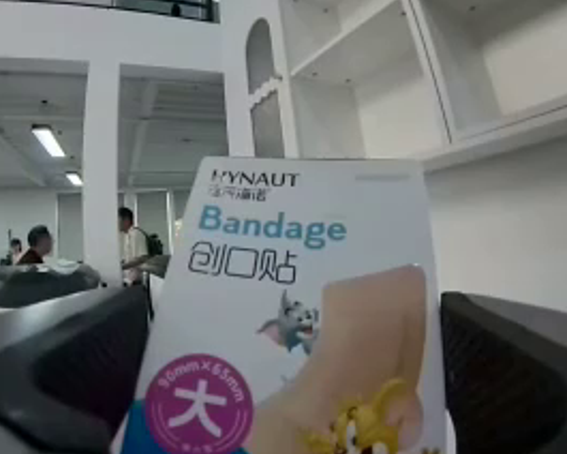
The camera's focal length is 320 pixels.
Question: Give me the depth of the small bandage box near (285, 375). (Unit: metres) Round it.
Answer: It's about 0.08 metres away.

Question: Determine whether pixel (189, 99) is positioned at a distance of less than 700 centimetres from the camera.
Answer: yes

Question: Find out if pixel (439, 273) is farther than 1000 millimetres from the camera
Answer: no

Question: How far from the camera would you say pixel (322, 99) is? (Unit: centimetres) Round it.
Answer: 87 centimetres or so.

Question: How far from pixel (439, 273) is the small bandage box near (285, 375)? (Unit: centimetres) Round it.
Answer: My estimate is 89 centimetres.

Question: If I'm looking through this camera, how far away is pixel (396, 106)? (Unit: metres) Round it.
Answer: Roughly 0.83 metres.

